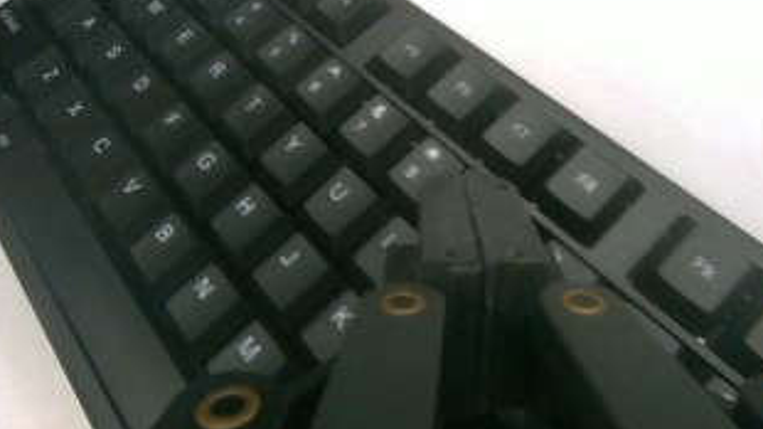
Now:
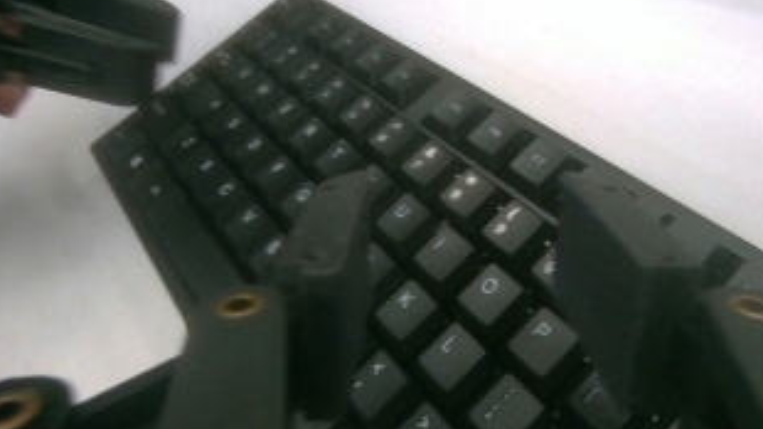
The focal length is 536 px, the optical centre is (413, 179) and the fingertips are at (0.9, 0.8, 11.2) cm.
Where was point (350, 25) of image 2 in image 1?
out of view
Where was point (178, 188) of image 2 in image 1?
[36, 139]
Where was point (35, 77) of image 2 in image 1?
out of view
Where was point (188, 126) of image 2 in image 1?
[51, 51]
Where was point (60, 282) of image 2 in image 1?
out of view
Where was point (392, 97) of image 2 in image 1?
[328, 30]
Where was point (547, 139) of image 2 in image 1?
[529, 100]
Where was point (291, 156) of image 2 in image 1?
[191, 104]
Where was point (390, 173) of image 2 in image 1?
[323, 137]
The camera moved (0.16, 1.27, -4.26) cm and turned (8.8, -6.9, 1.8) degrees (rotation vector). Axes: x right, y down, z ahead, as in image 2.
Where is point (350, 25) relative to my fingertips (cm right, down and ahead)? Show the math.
In image 1: out of view, so can't triangulate
Estimated depth: about 23.6 cm
Right of the camera = (x - centre x) * depth / focal length = (350 - 413) * 23.6 / 536 = -2.8 cm
Down from the camera = (y - centre y) * depth / focal length = (25 - 179) * 23.6 / 536 = -6.8 cm
Offset = (right, down, depth) - fingertips = (-2.8, -6.8, 23.6) - (0.9, 0.8, 11.2) = (-3.7, -7.6, 12.4) cm
Between the fingers? no
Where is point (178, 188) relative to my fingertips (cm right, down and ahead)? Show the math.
In image 1: (36, 139)
Lens distortion: small
Corrected for the turn = (36, 139) rotated by (-8.8, 6.9, -1.8) degrees = (125, 232)
Shift in x = 125 - 178 = -53 px
Pixels from centre = 125 - 413 = -288 px
Depth = (focal length * move right - pixels from centre * move ahead) / shift = (536 * 0.16 - (-288) * (-4.26)) / (-53) = (85.76 - 1226.88) / (-53) = -1141.12 / (-53) = 21.5 cm
Right of the camera = (x - centre x) * depth / focal length = (178 - 413) * 21.5 / 536 = -9.4 cm
Down from the camera = (y - centre y) * depth / focal length = (188 - 179) * 21.5 / 536 = 0.4 cm
Offset = (right, down, depth) - fingertips = (-9.4, 0.4, 21.5) - (0.9, 0.8, 11.2) = (-10.3, -0.4, 10.3) cm
Between the fingers? no
